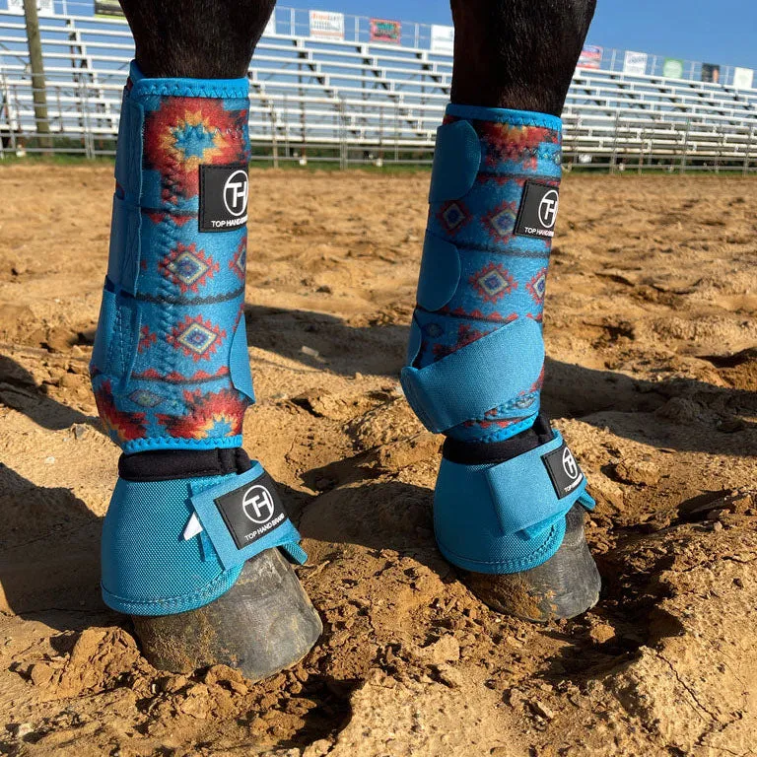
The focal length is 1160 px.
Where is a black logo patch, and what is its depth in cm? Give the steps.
Position in the image: (251, 511)
Edges: (231, 533), (275, 484)
Size in pixels = √((275 - 231)² + (533 - 484)²) = 66 px
Actual size ≈ 5.0 cm
Distance from the camera = focal length · actual size / size in pixels = 1160 · 5.0 / 66 = 87.9 cm
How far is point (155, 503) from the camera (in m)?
0.855
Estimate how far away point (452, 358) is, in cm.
91.9
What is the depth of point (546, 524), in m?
0.929
